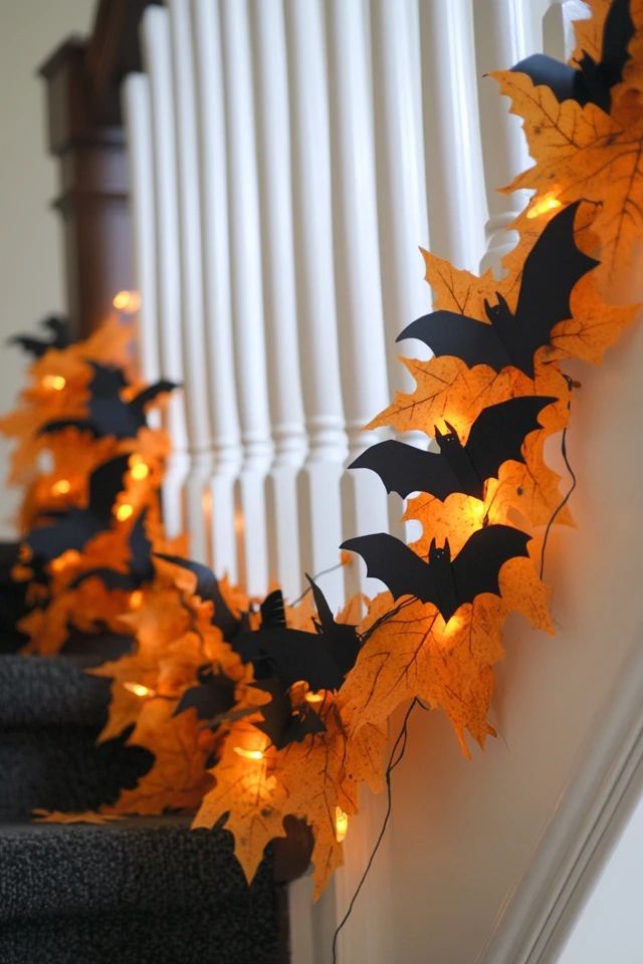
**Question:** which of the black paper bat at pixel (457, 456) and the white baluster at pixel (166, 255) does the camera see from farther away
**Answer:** The white baluster is the farther one.

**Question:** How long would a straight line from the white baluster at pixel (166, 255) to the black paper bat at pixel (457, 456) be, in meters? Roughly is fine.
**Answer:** Around 0.70 meters.

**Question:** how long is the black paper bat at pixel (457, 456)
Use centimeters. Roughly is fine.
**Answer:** Looks like 14 centimeters.

